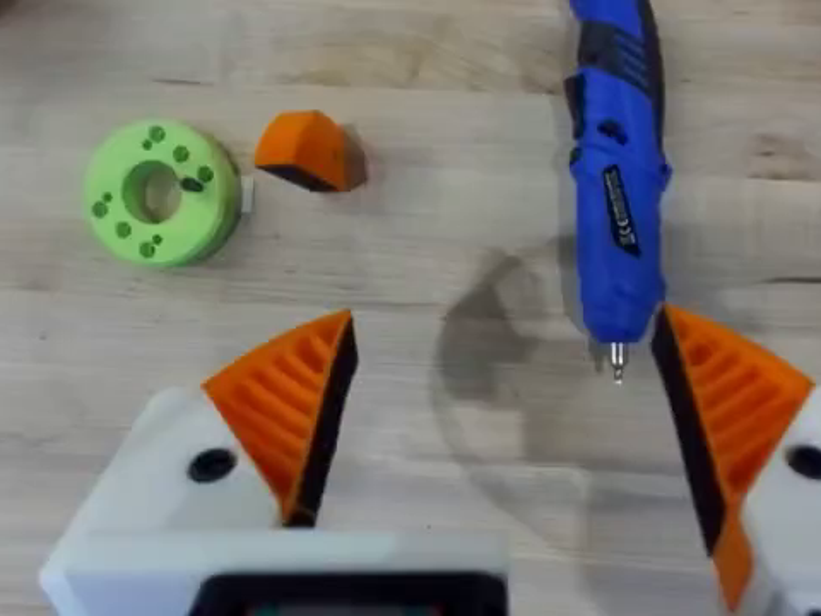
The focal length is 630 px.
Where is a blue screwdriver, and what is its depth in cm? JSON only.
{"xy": [614, 88], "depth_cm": 33.9}
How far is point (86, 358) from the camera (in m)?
0.40
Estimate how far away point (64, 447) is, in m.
0.40
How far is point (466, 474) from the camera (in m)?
0.39
